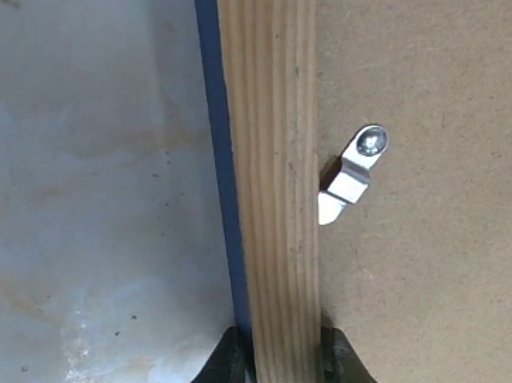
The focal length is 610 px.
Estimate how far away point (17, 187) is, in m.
0.112
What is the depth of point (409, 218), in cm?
14.2
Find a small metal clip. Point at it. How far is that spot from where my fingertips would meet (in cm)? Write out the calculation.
Where the fingertips would meet: pixel (287, 345), depth ~ 14.9 cm
Small metal clip: pixel (341, 194), depth ~ 13.1 cm
Forward = object depth - fingertip depth = 13.1 - 14.9 = -1.8 cm
Right of the fingertips ~ 1.2 cm
Down from the fingertips ~ -3.5 cm
Total distance = sqrt(forward**2 + right**2 + down**2) = sqrt((-1.8)**2 + 1.2**2 + (-3.5)**2) = 4.1 cm
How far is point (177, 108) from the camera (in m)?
0.113
